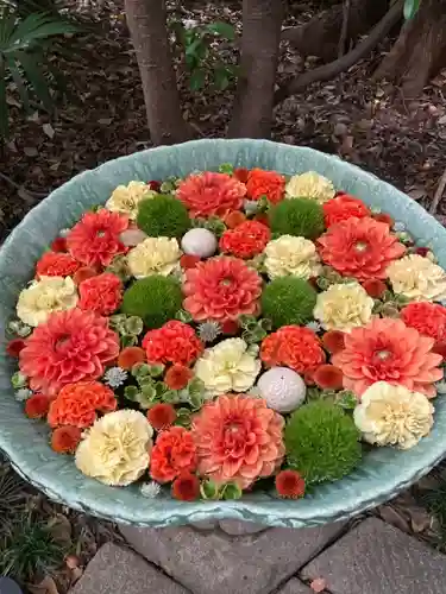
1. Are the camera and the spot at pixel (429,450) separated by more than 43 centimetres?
Yes
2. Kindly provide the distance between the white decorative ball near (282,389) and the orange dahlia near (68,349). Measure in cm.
20.9 centimetres
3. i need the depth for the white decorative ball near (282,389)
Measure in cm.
104.8 centimetres
